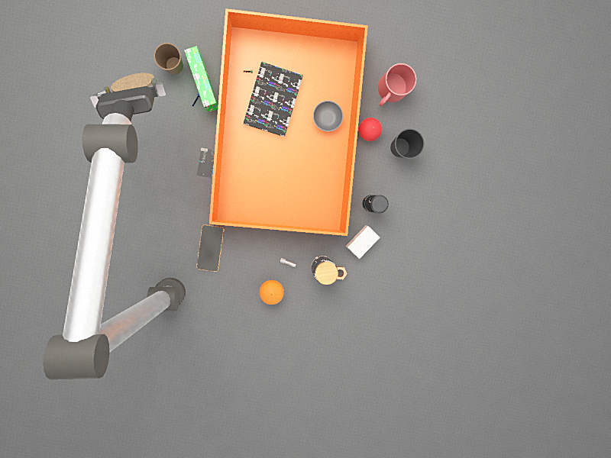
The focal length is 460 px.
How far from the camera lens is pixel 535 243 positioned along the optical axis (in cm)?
151.4

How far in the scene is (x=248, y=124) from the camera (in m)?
1.406

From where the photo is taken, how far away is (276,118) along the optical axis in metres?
1.411

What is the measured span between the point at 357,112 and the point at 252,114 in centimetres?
31.9

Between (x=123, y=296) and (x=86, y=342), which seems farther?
(x=123, y=296)

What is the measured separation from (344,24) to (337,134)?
1.037 ft

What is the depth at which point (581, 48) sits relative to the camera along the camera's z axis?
1479 millimetres

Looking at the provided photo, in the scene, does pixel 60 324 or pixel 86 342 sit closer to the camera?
pixel 86 342

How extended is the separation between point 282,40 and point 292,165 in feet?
1.240

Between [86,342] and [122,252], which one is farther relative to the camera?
[122,252]

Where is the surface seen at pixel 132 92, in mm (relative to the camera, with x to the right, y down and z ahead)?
(-367, -289, 983)

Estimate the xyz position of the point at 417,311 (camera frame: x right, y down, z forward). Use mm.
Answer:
(363, 269, 1504)

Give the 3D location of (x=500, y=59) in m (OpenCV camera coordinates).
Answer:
(0.617, -0.535, 1.464)

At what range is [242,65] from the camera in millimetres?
1410

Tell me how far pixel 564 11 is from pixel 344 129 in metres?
0.796

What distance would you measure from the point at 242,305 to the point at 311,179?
0.455 meters

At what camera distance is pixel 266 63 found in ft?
4.584

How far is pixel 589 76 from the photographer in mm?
1487

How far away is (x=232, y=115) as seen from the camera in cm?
141.8

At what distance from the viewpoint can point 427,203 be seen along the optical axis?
148.1cm

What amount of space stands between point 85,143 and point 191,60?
23.39 inches
